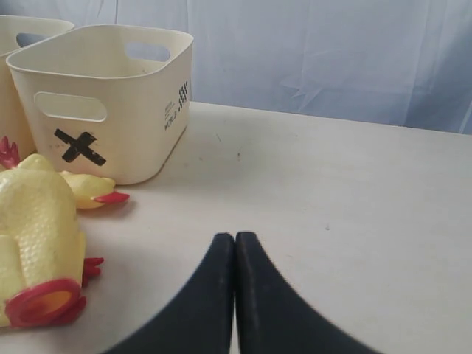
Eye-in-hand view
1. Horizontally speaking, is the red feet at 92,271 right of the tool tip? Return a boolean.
false
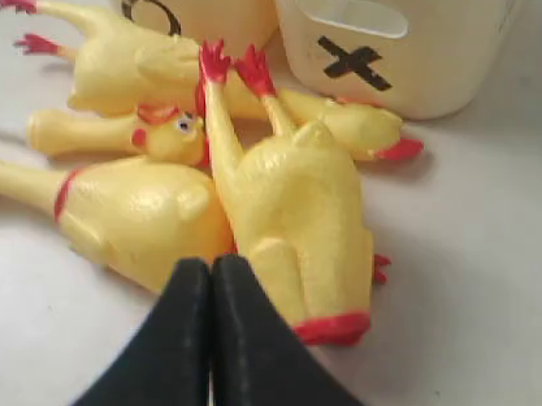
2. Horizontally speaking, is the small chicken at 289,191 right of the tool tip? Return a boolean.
true
